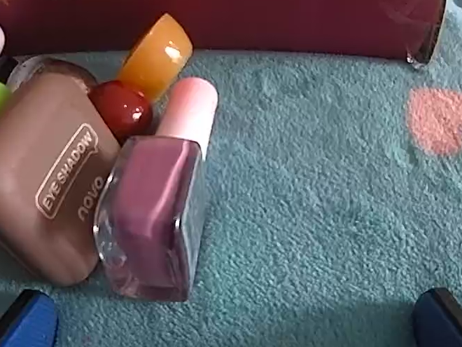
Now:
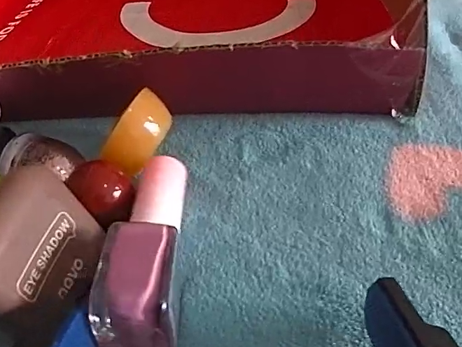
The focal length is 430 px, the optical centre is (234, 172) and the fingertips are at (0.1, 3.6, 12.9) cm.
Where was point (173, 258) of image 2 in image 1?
[193, 174]
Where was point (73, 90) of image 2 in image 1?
[84, 19]
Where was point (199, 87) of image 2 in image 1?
[219, 20]
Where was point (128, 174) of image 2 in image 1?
[148, 97]
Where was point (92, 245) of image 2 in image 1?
[110, 163]
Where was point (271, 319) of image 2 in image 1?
[305, 243]
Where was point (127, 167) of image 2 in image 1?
[147, 90]
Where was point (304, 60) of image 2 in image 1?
out of view
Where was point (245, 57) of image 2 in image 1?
out of view
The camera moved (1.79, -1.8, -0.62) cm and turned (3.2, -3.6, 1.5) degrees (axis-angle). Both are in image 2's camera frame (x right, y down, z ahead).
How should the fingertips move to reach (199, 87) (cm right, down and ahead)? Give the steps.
In image 1: (219, 20)
Lens distortion: small
With the camera's turn undone = (219, 20) rotated by (-3.2, 3.6, -1.5) degrees = (242, 47)
Disparity in x = 242 − 199 = 43 px
Pixels from centre = 242 − 234 = 8 px
Depth = (focal length × move right − pixels from centre × move ahead) ÷ disparity = (430 × 1.79 − 8 × (-0.62)) ÷ 43 = (769.7 − (-4.96)) ÷ 43 = 774.66 ÷ 43 = 18.0 cm
Right of the camera = (x − centre x) × depth ÷ focal length = (199 − 234) × 18.0 ÷ 430 = -1.5 cm
Down from the camera = (y − centre y) × depth ÷ focal length = (87 − 172) × 18.0 ÷ 430 = -3.6 cm
From the fingertips = (right, down, depth) − fingertips = (-1.5, -3.6, 18.0) − (0.1, 3.6, 12.9) = (-1.6, -7.2, 5.1) cm
If I closed now, would that point be between the fingertips? no
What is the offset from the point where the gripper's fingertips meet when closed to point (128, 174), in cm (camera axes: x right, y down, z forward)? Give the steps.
In image 1: (148, 97)
Lens distortion: small
With the camera's turn undone = (148, 97) rotated by (-3.2, 3.6, -1.5) degrees = (175, 124)
Disparity in y = 124 − 174 = -50 px
Pixels from centre = 124 − 172 = -48 px
Depth = (focal length × move down − pixels from centre × move ahead) ÷ disparity = (430 × (-1.8) − (-48) × (-0.62)) ÷ (-50) = (-774 − 29.76) ÷ (-50) = -803.76 ÷ (-50) = 16.1 cm
Right of the camera = (x − centre x) × depth ÷ focal length = (128 − 234) × 16.1 ÷ 430 = -4.0 cm
Down from the camera = (y − centre y) × depth ÷ focal length = (174 − 172) × 16.1 ÷ 430 = 0.1 cm
From the fingertips = (right, down, depth) − fingertips = (-4.0, 0.1, 16.1) − (0.1, 3.6, 12.9) = (-4.1, -3.5, 3.2) cm
If I closed now, would that point be between the fingertips? no
